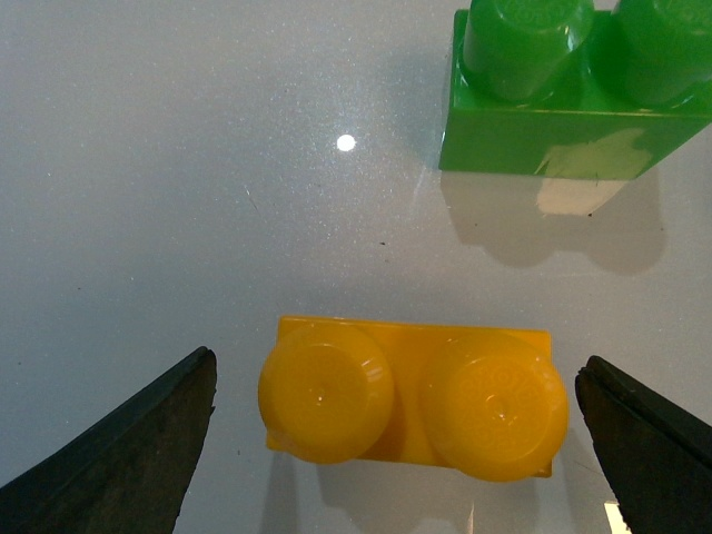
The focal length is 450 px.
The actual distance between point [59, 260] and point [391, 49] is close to 145 mm.
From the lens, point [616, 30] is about 96 mm away.
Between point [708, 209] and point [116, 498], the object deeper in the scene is point [708, 209].
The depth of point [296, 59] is 169 mm.
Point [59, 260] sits 161 mm from the camera.
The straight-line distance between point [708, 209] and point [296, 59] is 151 mm.
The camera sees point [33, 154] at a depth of 172 mm.
